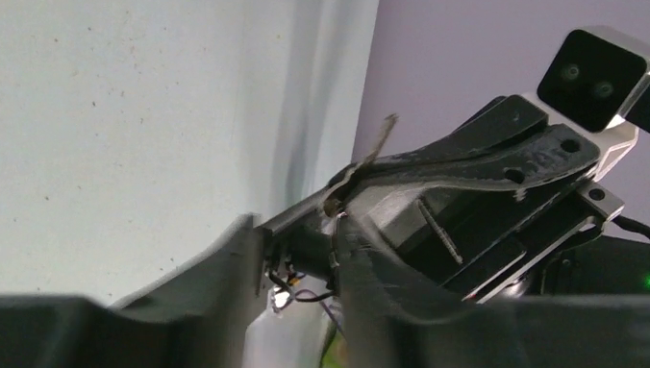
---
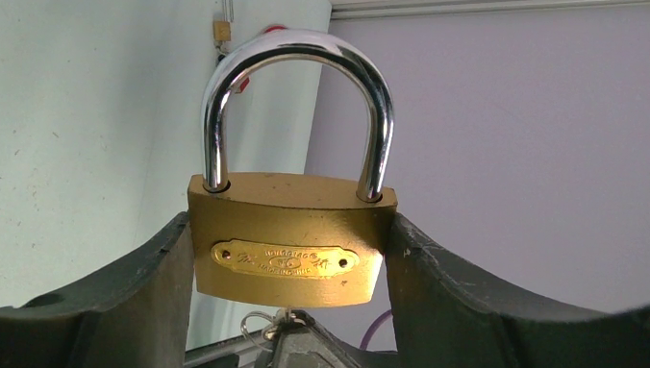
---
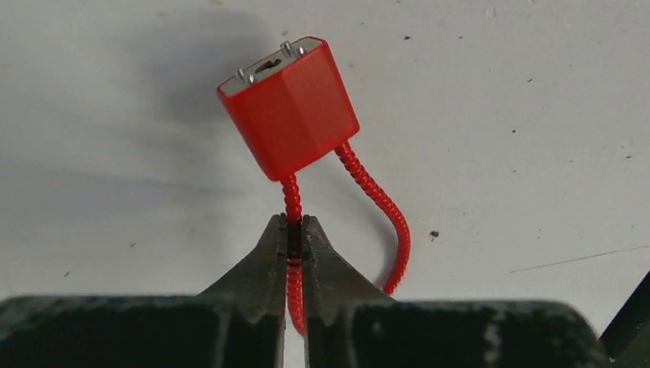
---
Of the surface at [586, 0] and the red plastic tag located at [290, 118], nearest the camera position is the red plastic tag located at [290, 118].
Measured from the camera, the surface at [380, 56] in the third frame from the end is 0.794 m away.
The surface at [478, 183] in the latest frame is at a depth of 0.180 m.
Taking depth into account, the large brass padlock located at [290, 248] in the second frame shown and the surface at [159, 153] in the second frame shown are 0.404 m apart.
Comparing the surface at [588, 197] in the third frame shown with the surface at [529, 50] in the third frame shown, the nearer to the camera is the surface at [529, 50] in the third frame shown.
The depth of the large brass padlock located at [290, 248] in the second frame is 0.136 m.
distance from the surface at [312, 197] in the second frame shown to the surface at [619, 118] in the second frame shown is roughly 0.821 m
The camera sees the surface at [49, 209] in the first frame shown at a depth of 0.222 m.
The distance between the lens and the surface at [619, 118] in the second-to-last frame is 0.753 m.
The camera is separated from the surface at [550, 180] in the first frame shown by 0.177 m.
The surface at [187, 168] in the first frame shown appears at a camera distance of 0.331 m.
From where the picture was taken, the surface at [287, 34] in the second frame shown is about 0.104 m away.
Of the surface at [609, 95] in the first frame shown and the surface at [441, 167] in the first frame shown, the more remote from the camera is the surface at [609, 95] in the first frame shown.
